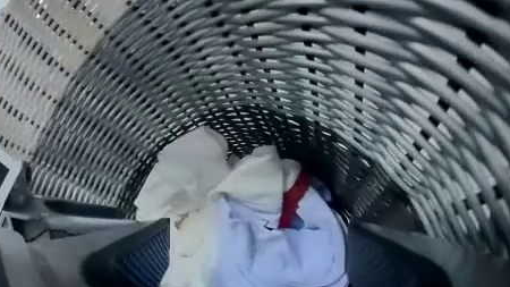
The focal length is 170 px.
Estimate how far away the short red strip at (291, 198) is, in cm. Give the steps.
Real size ≈ 6.3 cm
Edge pixels: (279, 224), (305, 171)
Size in the image = sqrt((305 - 279)^2 + (224 - 171)^2) = 59 px
Distance = focal length * real size / size in the image = 170 * 6.3 / 59 = 18.2 cm
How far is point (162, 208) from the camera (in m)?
0.209
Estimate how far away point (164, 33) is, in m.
0.134
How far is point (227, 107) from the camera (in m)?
0.192
